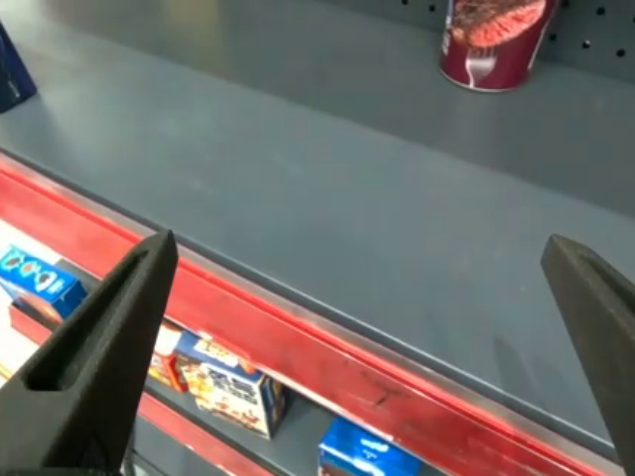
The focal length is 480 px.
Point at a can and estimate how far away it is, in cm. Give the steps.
Location: (495, 28)
Edge pixels: (443, 45), (537, 45)
Size in the image = 537 − 443 = 94 px
Real size ≈ 6.9 cm
Depth = focal length × real size ÷ size in the image = 480 × 6.9 ÷ 94 = 35.2 cm
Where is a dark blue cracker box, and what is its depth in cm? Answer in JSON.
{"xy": [368, 469], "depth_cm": 46.9}
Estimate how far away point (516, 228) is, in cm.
29.6
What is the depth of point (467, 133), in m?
0.350
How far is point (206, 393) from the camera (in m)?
0.609
